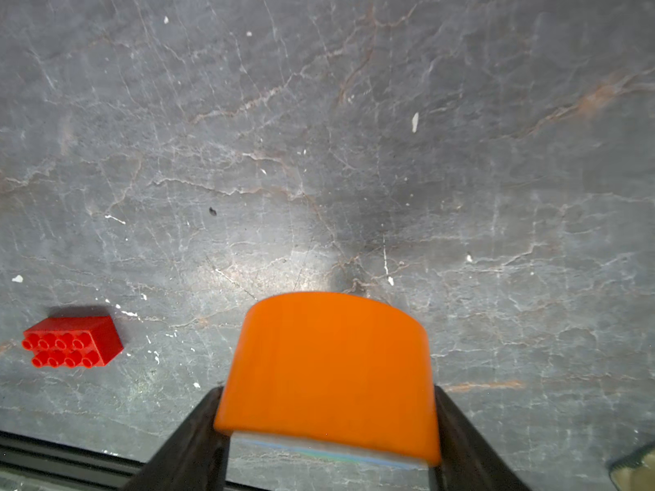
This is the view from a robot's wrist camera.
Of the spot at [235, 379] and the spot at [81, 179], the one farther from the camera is the spot at [81, 179].
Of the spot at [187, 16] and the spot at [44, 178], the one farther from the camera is the spot at [44, 178].
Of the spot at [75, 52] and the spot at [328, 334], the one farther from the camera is the spot at [75, 52].
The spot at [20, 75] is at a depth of 16.7 cm.
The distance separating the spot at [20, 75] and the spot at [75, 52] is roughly 4.3 cm.
